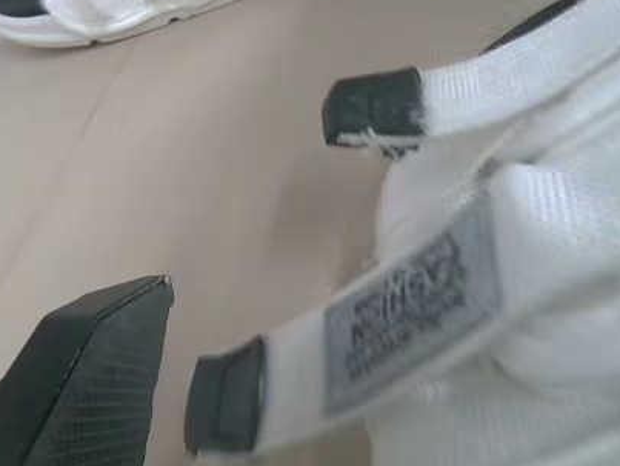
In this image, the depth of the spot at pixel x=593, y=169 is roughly 7.1 cm.
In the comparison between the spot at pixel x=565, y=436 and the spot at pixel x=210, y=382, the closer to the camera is the spot at pixel x=565, y=436.
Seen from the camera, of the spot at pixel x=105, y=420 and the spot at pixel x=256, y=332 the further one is the spot at pixel x=256, y=332.
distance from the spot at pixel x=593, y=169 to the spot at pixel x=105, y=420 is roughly 6.6 cm
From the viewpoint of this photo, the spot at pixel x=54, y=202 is 22.5 cm away.
